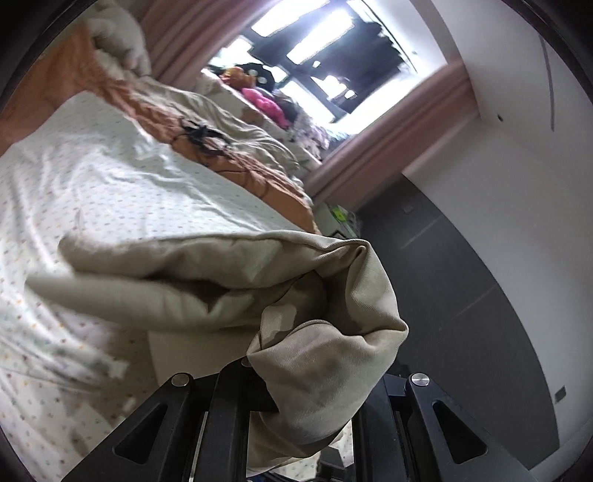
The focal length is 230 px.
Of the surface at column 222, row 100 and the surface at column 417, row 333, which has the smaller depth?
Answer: the surface at column 222, row 100
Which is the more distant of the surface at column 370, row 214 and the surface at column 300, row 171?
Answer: the surface at column 370, row 214
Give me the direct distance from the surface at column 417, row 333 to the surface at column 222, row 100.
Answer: 2.13 m
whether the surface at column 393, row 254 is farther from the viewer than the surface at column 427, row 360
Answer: yes
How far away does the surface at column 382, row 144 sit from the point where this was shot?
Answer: 1.62 m
